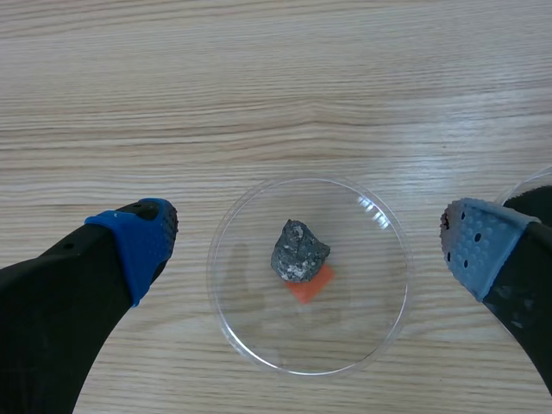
Pixel x=214, y=315 and pixel x=129, y=218: distance?
A) 16.6 cm
B) 9.0 cm
B

Please give distance of pixel x=424, y=378 from pixel x=40, y=98.
A) 26.0 cm
B) 6.7 cm
C) 13.1 cm
A

Of pixel x=474, y=70 and pixel x=424, y=378, is the latter farther from the camera?
A) No
B) Yes
A

What's the camera depth reading for pixel x=40, y=98?
A) 20.5 cm
B) 11.1 cm
C) 6.0 cm
D) 37.8 cm
A

whats closer to the camera pixel x=129, y=218 or pixel x=282, y=102
A) pixel x=282, y=102
B) pixel x=129, y=218
B

Say how far pixel x=335, y=49 is from pixel x=474, y=70.
A) 7.3 cm
B) 3.7 cm
A

Camera distance of pixel x=335, y=49?
A) 18.6 cm
B) 30.2 cm
C) 79.1 cm
D) 48.9 cm
A

What's the depth of pixel x=214, y=315 in this frame?
A) 8.1 cm
B) 67.7 cm
C) 16.5 cm
D) 33.4 cm
C

